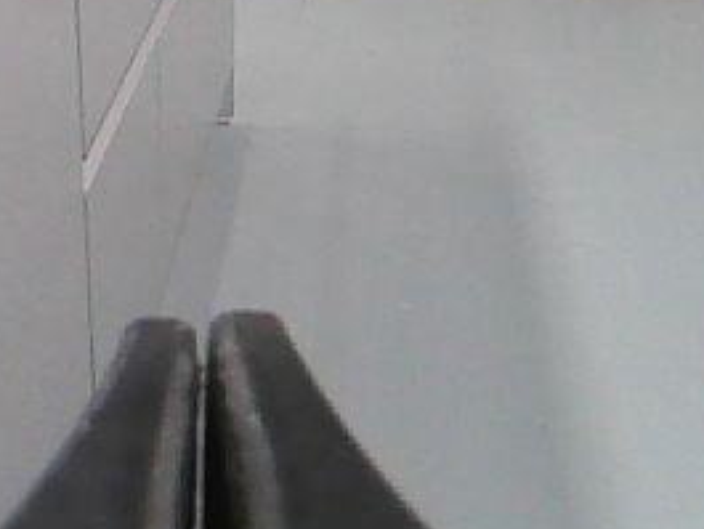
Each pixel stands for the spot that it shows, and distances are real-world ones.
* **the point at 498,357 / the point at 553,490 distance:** 27 cm.
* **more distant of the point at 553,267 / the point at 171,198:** The point at 553,267.
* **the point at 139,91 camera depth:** 144 cm.
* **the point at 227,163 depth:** 232 cm.
